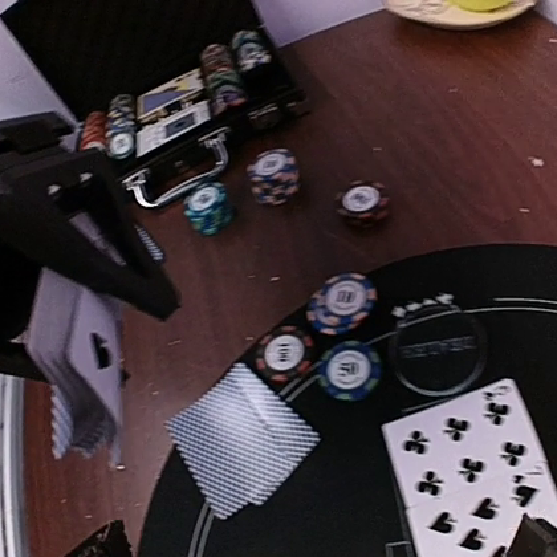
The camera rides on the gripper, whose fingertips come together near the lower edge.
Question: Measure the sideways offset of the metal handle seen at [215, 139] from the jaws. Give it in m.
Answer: 0.106 left

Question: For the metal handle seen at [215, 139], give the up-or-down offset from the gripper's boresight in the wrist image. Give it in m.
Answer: 0.078 up

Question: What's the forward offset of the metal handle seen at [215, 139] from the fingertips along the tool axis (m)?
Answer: 0.396

